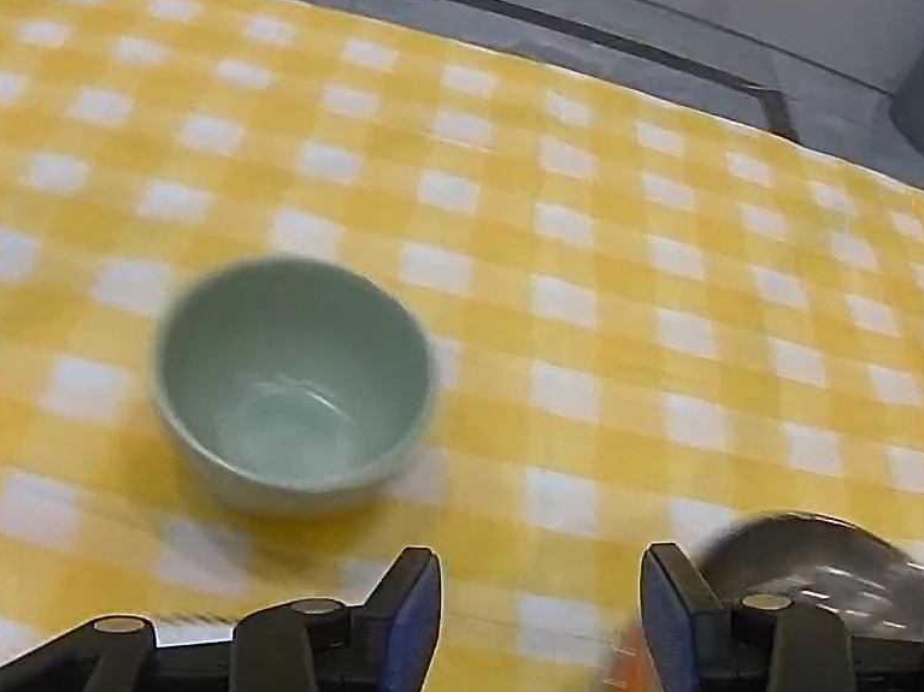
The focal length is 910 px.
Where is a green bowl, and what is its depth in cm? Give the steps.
Pixel: (296, 390)
Edges: (153, 386), (437, 386)
Apparent size = 437 − 153 = 284 px
True size ≈ 9.0 cm
Distance = focal length × true size ÷ apparent size = 910 × 9.0 ÷ 284 = 28.8 cm
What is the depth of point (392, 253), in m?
0.387
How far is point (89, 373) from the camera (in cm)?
29.6
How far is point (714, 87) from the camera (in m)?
1.439
